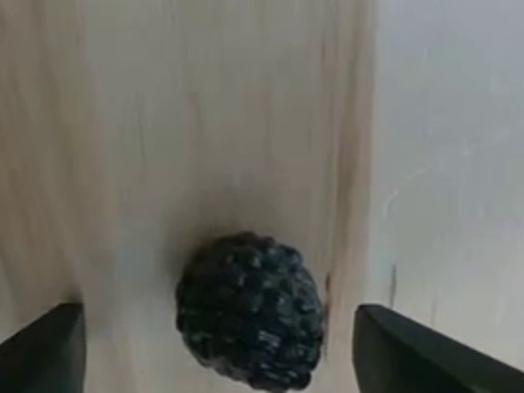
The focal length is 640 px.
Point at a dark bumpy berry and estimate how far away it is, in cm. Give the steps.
Location: (247, 294)
Opposite edges: (182, 280), (321, 337)
Span in the image = sqrt((321 - 182)**2 + (337 - 280)**2) = 150 px
Actual span ~ 2.3 cm
Depth = focal length * actual span / span in the image = 640 * 2.3 / 150 = 9.8 cm
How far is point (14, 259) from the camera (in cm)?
10.2
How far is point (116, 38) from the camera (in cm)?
9.0
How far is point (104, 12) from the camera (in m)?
0.089
